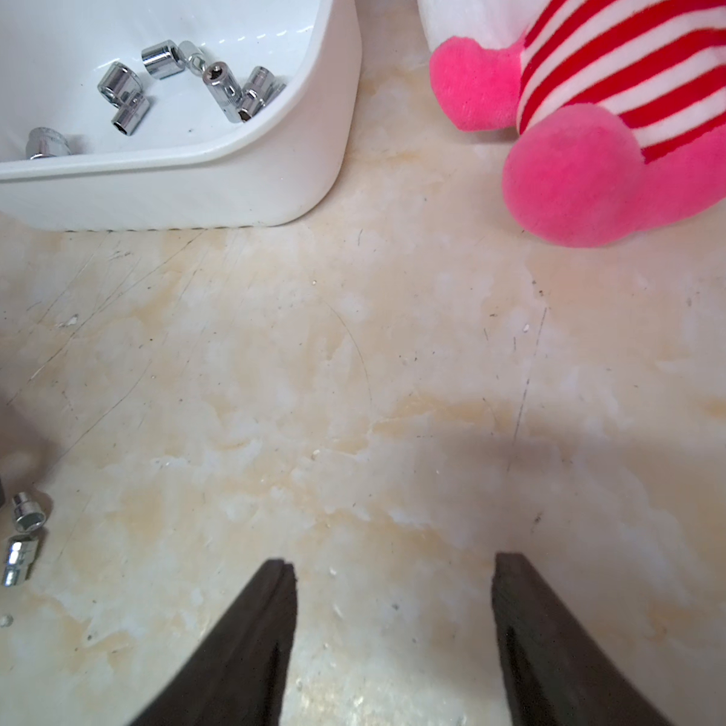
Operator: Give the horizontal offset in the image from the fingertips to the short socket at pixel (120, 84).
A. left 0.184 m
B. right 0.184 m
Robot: A.
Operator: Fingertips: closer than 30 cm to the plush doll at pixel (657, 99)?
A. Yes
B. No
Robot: A.
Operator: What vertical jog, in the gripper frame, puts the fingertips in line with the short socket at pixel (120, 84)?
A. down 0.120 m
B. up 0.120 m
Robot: B.
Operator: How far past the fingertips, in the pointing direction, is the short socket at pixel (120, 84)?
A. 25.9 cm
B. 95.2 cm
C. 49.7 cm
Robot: A.
